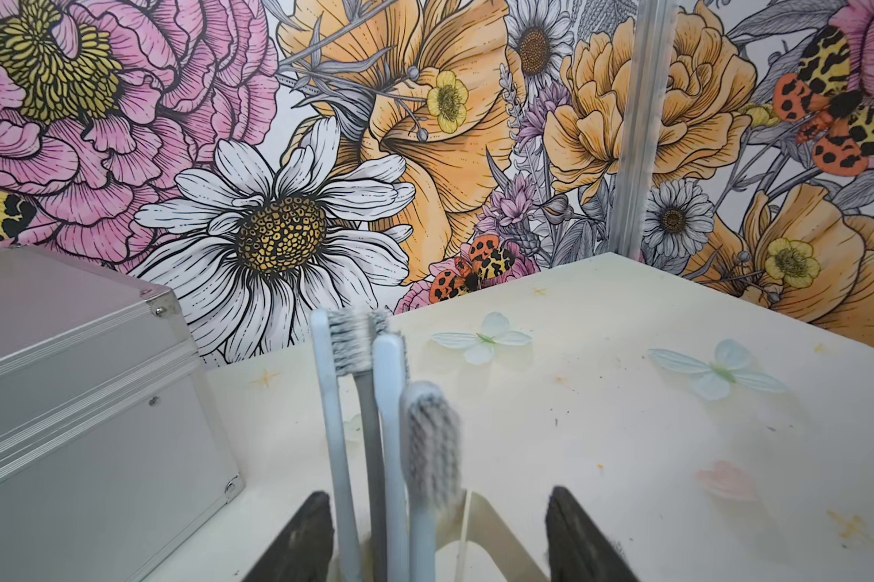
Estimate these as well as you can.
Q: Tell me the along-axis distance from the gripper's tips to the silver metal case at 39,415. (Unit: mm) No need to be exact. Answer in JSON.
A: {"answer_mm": 81}
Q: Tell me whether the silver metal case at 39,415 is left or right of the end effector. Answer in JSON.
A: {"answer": "left"}
